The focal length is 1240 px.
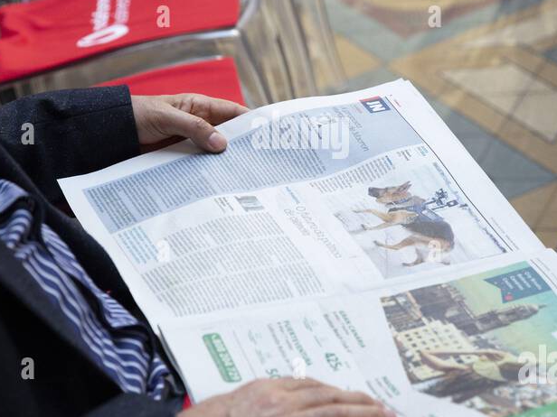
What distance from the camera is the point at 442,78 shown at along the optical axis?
2586 millimetres

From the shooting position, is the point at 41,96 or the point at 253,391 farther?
the point at 41,96

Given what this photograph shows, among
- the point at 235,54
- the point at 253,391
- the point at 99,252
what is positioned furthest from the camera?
the point at 235,54

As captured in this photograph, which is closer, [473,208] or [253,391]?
[253,391]

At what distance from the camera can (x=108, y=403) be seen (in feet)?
2.69

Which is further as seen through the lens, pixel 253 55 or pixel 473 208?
pixel 253 55

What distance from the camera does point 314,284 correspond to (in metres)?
0.94

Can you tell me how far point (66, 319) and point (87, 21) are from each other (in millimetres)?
1001

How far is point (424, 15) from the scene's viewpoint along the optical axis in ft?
9.43

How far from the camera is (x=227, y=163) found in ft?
3.59

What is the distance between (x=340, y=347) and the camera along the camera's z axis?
0.89m

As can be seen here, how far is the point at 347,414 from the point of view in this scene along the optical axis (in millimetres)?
807

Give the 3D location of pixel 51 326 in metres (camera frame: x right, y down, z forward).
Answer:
(-0.15, 0.08, 0.84)

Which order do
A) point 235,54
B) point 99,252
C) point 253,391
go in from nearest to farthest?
1. point 253,391
2. point 99,252
3. point 235,54

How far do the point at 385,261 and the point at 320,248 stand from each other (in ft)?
0.18

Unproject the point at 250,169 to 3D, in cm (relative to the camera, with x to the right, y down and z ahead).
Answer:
(-2, -3, 108)

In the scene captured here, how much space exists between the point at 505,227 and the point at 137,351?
305 mm

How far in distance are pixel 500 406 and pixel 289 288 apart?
0.20 metres

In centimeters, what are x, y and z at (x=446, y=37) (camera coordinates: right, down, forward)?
(37, -38, 275)

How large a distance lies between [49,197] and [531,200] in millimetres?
1178

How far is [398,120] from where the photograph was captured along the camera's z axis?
1.11m

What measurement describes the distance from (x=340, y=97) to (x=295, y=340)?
33 cm

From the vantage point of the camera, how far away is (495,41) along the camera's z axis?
8.80ft
